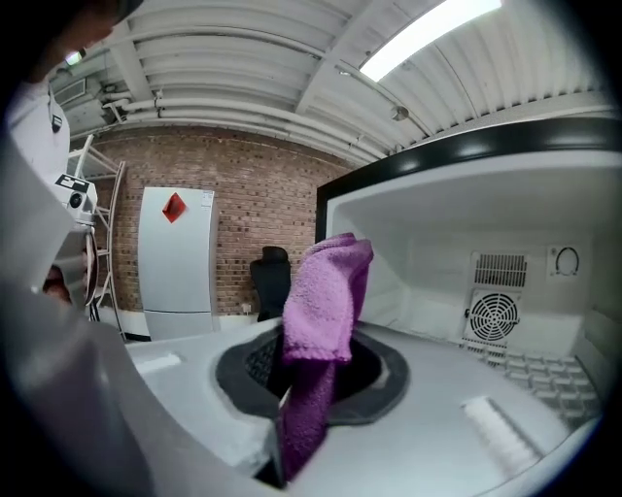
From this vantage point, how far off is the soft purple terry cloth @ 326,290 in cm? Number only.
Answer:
8.7
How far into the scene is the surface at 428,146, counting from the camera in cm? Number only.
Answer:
6.6
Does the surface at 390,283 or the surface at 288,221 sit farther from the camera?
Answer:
surface at 288,221
